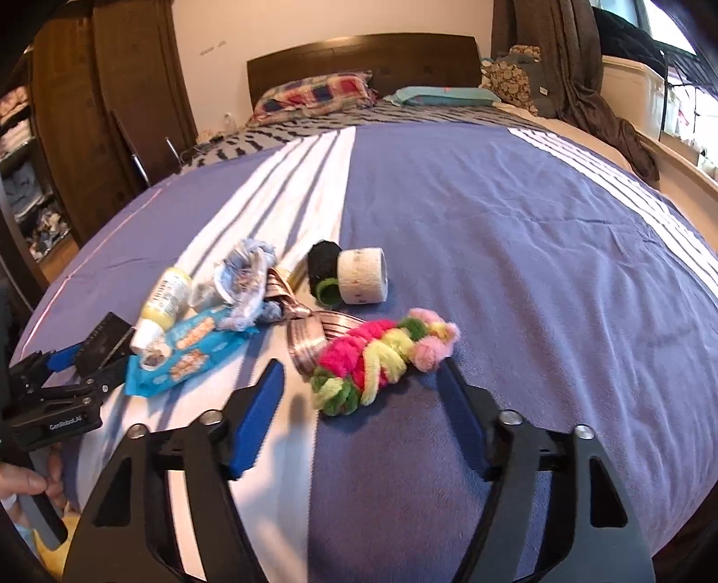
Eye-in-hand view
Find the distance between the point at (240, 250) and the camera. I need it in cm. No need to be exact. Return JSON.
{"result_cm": 20}
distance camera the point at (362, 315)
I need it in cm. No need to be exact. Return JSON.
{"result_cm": 17}
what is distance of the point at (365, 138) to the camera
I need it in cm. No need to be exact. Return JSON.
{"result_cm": 56}
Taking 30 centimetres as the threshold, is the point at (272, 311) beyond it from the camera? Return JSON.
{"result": false}
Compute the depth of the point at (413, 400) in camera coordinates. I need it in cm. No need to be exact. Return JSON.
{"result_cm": 12}
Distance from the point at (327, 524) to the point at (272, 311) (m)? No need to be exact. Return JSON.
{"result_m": 0.12}
